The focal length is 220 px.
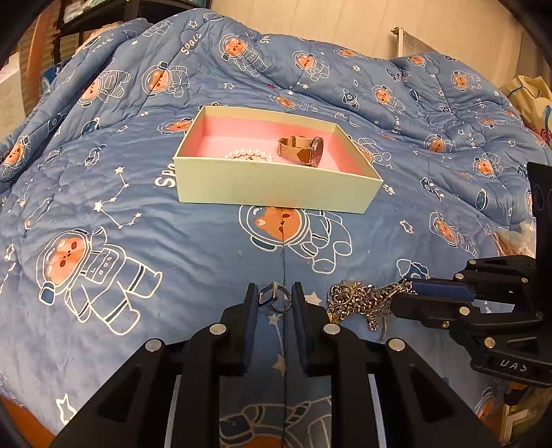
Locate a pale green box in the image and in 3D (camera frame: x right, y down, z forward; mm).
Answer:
(277,187), at (1, -32, 188)

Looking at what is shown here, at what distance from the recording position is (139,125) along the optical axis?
28.1 cm

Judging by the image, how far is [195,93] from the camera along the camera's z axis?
368 mm

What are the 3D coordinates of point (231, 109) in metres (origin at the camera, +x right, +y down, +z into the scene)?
(-0.060, -0.157, 0.258)

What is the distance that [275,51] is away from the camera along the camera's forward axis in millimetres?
417

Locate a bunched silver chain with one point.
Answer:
[364,299]

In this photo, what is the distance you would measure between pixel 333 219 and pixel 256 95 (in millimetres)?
373

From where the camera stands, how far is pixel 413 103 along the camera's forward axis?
525mm

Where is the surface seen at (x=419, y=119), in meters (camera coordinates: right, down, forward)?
(0.462, -0.345, 0.516)

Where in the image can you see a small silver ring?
(273,299)

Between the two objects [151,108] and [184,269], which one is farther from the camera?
[151,108]

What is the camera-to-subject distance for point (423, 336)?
12.6 centimetres

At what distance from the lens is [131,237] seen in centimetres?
14.4

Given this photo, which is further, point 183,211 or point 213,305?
point 183,211

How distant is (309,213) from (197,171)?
11.2 cm

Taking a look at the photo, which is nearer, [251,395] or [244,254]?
[251,395]

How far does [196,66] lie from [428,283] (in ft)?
1.727

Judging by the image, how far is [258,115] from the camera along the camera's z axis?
0.271 metres

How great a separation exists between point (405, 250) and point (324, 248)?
0.317 ft

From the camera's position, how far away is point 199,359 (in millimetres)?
58

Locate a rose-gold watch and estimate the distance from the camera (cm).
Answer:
(305, 150), 24.9 cm

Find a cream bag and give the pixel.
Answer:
[532, 100]

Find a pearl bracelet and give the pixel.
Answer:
[247, 154]
